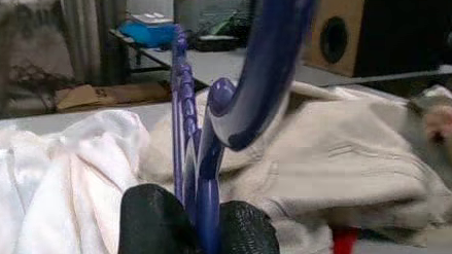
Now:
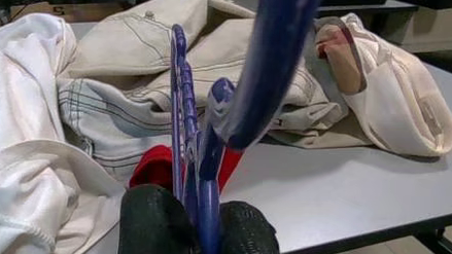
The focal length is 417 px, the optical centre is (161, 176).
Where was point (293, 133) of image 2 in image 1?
[409, 229]
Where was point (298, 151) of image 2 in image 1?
[415, 251]
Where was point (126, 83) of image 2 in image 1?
hidden
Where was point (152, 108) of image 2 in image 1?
hidden
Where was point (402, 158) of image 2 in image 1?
out of view
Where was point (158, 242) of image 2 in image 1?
on the gripper
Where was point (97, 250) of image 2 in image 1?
out of view
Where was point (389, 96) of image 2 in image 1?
out of view
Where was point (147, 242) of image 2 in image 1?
on the gripper
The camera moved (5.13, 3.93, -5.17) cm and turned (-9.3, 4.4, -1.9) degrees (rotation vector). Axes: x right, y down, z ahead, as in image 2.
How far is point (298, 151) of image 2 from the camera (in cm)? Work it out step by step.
In image 1: (415, 251)
Lens distortion: small
Without the rotation = (415, 251) rotated by (9.3, -4.4, 1.9) degrees = (368, 188)
Parallax in x = 368 - 298 = 70 px
Pixels from centre = 368 - 161 = 207 px
Depth = (focal length * move right - pixels from centre * move ahead) / parallax = (417 * 5.13 - 207 * (-5.17)) / 70 = (2139.21 - (-1070.19)) / 70 = 3209.4 / 70 = 45.8 cm
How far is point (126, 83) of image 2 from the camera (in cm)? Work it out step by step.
In image 1: hidden, so can't triangulate
Depth ≈ 42.5 cm
